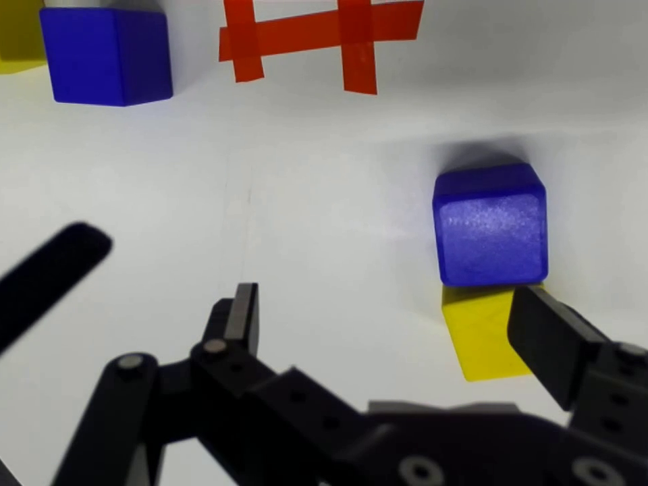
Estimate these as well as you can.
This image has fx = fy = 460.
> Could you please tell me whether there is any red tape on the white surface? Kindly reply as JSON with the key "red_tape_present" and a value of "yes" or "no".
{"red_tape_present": "yes"}
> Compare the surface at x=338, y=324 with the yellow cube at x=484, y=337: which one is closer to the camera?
the yellow cube at x=484, y=337
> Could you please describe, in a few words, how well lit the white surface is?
Fairly bright, with soft shadows
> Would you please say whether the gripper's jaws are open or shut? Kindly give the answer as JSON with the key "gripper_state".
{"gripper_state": "open"}
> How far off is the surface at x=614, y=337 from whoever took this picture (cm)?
around 28.2 centimetres
